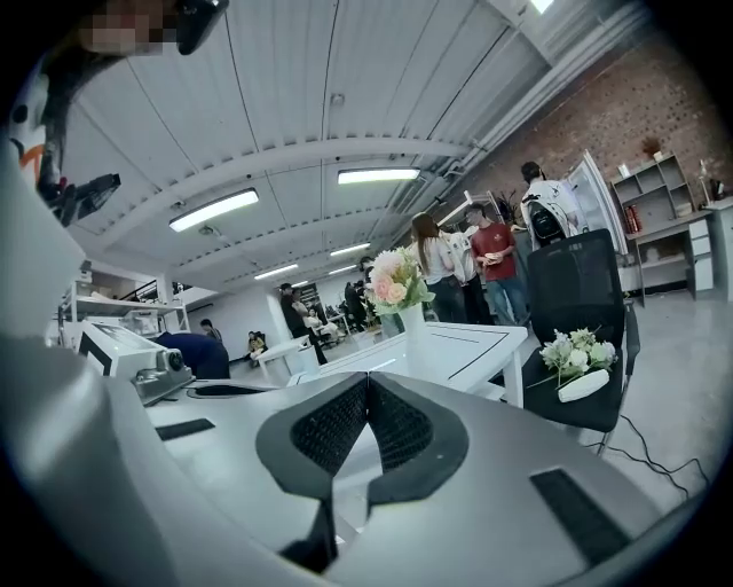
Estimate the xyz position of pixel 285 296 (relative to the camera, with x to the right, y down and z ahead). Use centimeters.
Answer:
(-147.9, 17.6, 292.2)

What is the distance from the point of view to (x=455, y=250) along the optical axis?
215.8 cm

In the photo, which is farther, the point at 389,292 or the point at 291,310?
the point at 291,310

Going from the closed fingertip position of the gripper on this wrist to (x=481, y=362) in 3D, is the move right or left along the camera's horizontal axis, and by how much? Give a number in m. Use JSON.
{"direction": "right", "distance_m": 0.299}

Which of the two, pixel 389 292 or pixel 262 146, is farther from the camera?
pixel 262 146

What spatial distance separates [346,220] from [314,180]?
1422 millimetres

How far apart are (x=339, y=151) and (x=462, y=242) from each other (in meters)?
1.933

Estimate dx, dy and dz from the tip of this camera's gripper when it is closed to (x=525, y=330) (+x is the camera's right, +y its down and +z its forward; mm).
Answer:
(482, 81, 304)

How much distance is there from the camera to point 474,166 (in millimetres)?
2281

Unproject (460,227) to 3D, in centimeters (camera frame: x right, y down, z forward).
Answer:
(175.7, -111.9, 296.8)

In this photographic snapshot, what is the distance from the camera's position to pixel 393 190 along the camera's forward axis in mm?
3192

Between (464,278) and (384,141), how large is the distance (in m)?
2.015

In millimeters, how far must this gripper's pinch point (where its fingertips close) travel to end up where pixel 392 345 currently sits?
737

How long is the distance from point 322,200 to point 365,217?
47.62 inches

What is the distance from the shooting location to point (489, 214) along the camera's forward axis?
2331 mm

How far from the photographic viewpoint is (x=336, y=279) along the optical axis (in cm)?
483.8

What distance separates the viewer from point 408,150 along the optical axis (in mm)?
1944

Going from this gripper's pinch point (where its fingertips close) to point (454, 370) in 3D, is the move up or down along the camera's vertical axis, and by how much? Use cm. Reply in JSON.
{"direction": "down", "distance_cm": 16.8}

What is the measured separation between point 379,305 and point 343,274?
461.6 cm

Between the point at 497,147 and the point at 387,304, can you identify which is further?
the point at 497,147

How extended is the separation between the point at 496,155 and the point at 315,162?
8.608ft

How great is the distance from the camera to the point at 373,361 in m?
0.674

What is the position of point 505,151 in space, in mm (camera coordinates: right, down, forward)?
(1975, -1938, 1710)

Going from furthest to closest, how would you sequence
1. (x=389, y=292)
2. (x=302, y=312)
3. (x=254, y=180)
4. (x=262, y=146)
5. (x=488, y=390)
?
(x=302, y=312) → (x=254, y=180) → (x=262, y=146) → (x=488, y=390) → (x=389, y=292)

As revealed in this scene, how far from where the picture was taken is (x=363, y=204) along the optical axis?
340.5cm

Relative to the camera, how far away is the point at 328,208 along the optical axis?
309.4cm

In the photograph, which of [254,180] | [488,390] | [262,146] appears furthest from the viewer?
[254,180]
